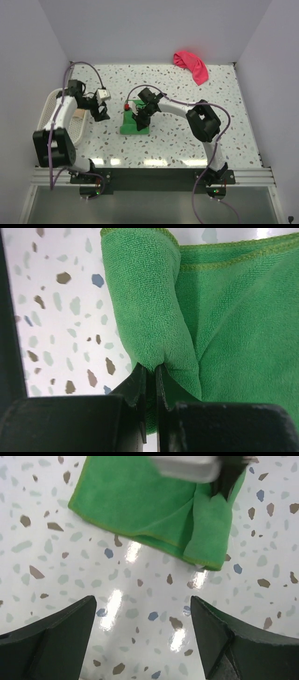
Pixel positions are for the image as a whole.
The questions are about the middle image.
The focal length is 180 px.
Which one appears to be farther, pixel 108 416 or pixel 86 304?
pixel 86 304

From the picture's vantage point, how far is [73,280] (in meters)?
0.194

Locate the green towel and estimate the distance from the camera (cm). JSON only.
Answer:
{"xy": [140, 298], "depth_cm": 11.5}

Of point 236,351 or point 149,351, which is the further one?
point 236,351

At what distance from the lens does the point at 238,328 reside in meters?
0.137

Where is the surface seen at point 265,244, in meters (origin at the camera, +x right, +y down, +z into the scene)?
(0.078, -0.068, 0.125)

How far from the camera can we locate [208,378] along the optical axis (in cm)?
14.7

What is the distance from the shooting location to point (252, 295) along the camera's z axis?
0.429 feet

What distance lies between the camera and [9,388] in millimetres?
265

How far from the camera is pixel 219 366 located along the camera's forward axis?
14.4 cm

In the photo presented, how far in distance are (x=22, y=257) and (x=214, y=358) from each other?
9.59 inches

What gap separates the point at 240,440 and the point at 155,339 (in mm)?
91

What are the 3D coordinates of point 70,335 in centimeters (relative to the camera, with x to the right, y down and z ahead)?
(-9.4, -0.8, 20.8)

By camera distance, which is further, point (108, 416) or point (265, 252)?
point (265, 252)

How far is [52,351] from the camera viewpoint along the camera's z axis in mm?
224

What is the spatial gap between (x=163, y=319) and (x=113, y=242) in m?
0.057

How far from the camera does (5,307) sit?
0.783 feet

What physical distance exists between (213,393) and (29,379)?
242 millimetres
